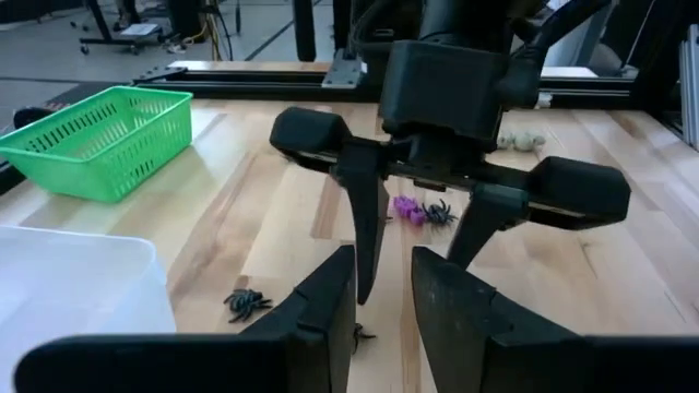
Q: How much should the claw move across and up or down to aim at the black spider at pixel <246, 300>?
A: 8.3cm to the left, 9.1cm down.
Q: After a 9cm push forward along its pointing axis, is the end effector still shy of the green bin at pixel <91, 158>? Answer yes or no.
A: Yes.
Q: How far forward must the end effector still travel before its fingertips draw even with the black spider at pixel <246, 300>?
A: About 10.5cm.
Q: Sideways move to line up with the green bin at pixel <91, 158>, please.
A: 22.7cm to the left.
